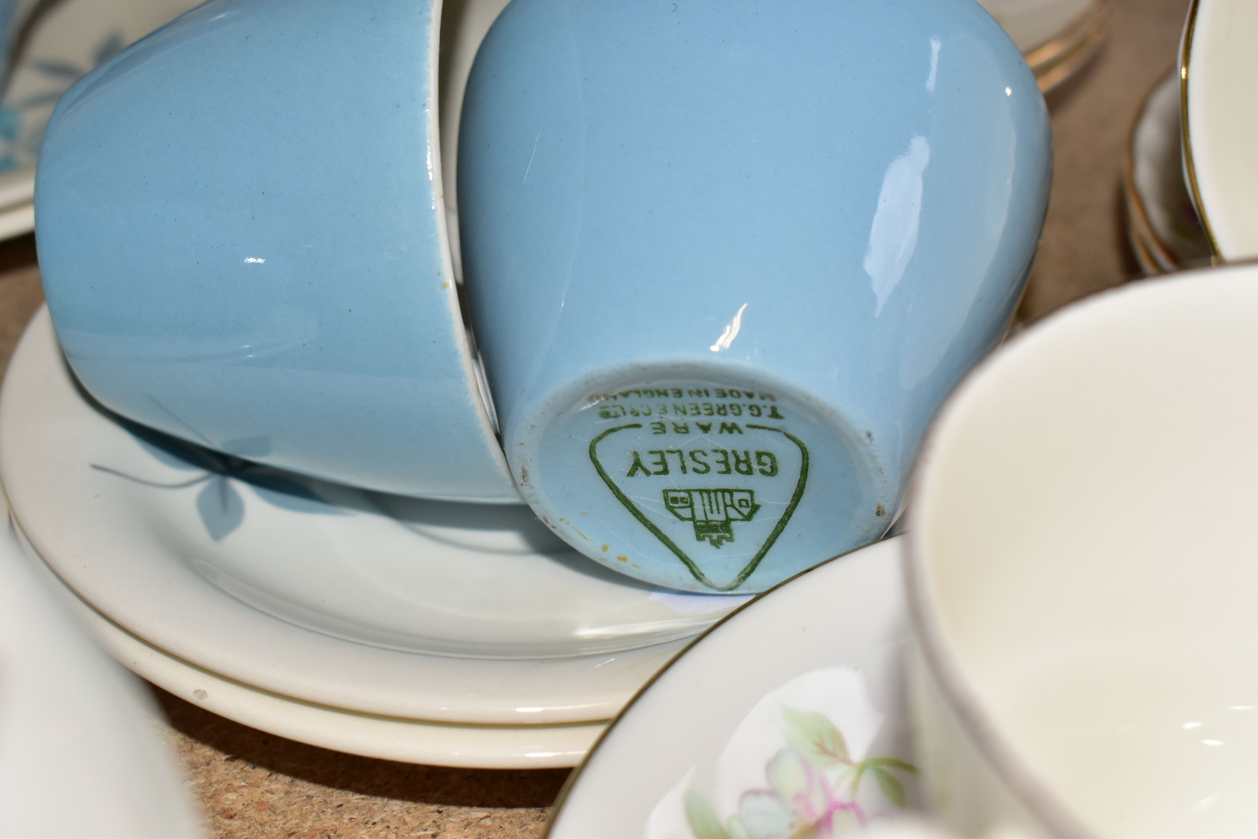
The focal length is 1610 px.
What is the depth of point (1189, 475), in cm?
19.6
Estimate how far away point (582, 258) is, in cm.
20.7
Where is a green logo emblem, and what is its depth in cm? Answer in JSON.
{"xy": [707, 482], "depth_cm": 22.1}
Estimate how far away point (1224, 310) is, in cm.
18.2
